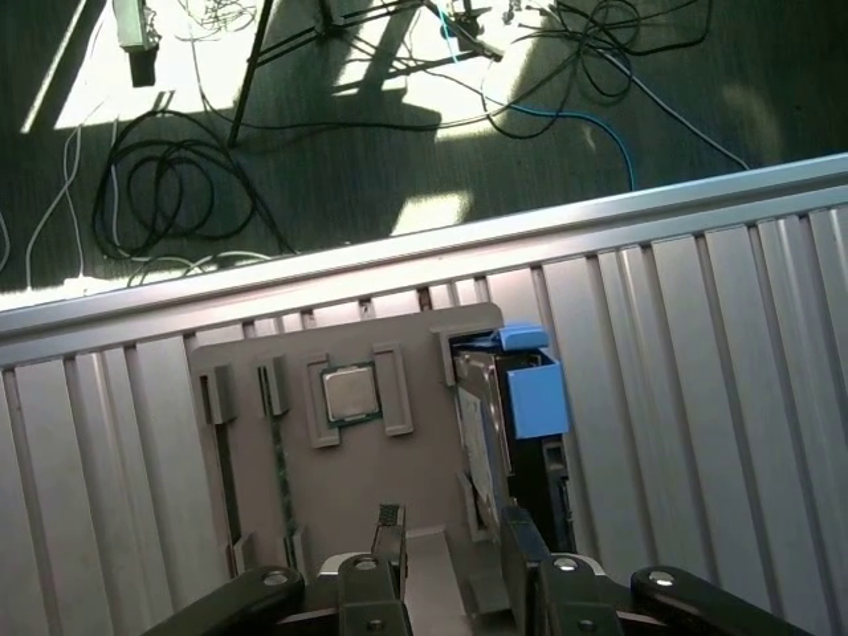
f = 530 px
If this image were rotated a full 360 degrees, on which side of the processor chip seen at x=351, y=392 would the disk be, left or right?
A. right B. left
A. right
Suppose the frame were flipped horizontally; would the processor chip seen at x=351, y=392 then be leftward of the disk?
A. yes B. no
B. no
